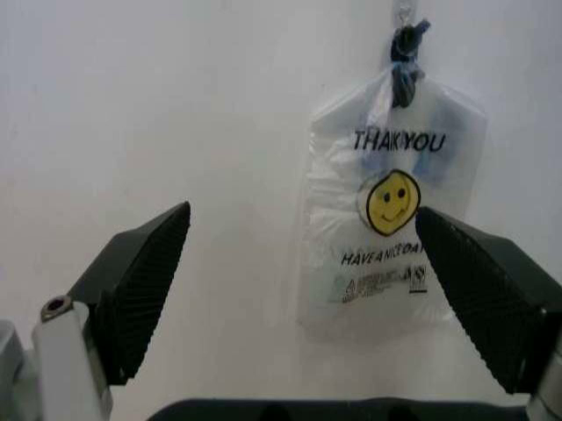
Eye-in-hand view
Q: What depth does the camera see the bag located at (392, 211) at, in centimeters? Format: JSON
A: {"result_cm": 49.4}
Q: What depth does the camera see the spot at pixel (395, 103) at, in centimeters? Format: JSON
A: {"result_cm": 47.0}
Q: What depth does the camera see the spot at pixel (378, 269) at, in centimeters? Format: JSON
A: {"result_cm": 51.1}
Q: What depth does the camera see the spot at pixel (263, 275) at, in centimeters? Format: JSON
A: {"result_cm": 52.0}
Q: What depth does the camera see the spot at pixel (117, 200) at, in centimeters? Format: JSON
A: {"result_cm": 47.3}
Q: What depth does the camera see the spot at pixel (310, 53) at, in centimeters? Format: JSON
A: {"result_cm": 45.5}
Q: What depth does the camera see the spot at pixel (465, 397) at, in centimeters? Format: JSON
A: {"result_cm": 62.1}
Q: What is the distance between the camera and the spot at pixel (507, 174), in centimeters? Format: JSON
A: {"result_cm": 53.0}
